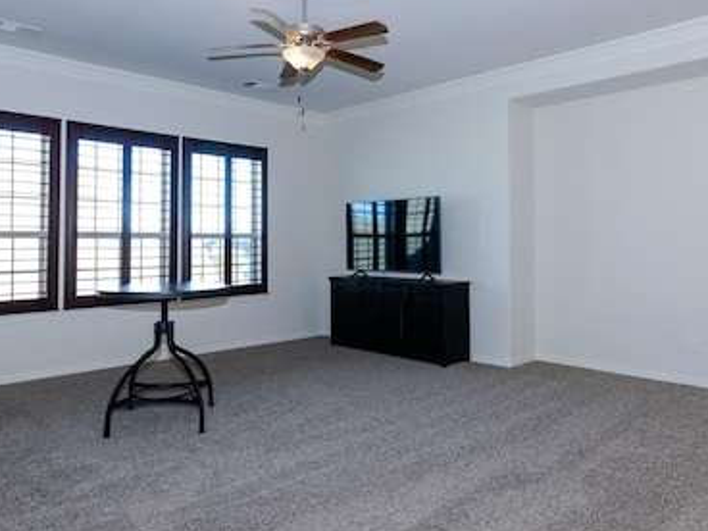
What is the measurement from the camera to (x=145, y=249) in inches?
227

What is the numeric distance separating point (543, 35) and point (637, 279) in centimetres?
229

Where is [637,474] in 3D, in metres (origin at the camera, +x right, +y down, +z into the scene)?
(1.43, 1.05, 3.15)

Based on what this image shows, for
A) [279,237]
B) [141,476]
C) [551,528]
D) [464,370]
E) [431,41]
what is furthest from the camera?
[279,237]

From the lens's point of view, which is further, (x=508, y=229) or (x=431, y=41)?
(x=508, y=229)

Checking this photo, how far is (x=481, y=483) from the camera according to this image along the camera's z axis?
9.95 ft

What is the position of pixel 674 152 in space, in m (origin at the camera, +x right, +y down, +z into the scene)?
(2.70, -0.96, 5.05)

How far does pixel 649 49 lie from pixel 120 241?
16.0ft

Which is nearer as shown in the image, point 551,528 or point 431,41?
point 551,528

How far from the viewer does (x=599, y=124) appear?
548 centimetres

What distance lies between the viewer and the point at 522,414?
4.19 metres

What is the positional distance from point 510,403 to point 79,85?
4.58m

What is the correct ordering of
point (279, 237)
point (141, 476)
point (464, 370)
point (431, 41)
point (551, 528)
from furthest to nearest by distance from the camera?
1. point (279, 237)
2. point (464, 370)
3. point (431, 41)
4. point (141, 476)
5. point (551, 528)

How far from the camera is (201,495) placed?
290 centimetres

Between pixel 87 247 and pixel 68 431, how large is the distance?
208 centimetres

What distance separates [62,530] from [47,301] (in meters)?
3.11

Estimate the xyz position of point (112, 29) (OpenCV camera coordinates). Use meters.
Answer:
(-1.83, -1.79, 4.35)

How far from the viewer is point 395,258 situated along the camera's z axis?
6.31 m

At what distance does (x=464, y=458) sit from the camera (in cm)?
336

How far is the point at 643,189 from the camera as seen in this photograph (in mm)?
5242

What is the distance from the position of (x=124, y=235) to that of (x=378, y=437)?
328cm

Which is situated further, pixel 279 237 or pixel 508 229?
pixel 279 237

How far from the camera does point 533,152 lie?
19.5 ft
